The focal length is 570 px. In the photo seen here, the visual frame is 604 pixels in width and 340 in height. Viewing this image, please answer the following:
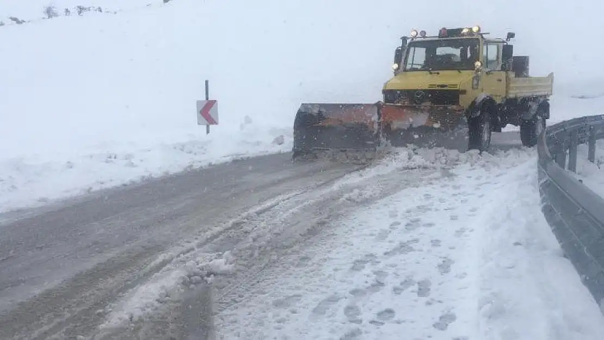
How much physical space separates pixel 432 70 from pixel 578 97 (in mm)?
16672

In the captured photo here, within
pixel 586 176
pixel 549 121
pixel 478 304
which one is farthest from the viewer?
pixel 549 121

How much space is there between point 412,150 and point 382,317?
6.57 metres

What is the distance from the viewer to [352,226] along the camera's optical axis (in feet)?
19.9

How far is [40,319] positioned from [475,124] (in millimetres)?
8361

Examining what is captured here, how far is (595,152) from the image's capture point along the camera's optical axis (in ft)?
39.4

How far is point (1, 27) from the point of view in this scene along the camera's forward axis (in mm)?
33156

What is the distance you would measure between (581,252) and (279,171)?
602 cm

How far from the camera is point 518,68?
41.4ft

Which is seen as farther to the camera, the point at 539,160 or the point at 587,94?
the point at 587,94

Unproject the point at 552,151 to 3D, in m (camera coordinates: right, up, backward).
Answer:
(3.75, 0.28, -8.45)

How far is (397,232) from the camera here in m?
5.74

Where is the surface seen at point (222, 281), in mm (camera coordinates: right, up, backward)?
(-661, -925, -4691)

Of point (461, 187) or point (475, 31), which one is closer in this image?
point (461, 187)

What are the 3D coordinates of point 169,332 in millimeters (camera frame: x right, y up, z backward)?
(-898, -1099, -3834)

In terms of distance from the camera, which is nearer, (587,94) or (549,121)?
(549,121)

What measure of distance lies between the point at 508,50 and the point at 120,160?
7811 mm

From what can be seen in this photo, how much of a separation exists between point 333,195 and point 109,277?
11.2ft

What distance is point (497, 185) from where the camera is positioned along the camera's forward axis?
7750 millimetres

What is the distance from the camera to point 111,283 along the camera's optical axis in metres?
4.69

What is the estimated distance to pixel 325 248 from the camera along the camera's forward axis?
213 inches

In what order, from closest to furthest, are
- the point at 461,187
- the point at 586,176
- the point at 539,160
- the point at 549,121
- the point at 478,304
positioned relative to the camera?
the point at 478,304, the point at 539,160, the point at 461,187, the point at 586,176, the point at 549,121

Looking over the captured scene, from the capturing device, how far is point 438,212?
6426mm
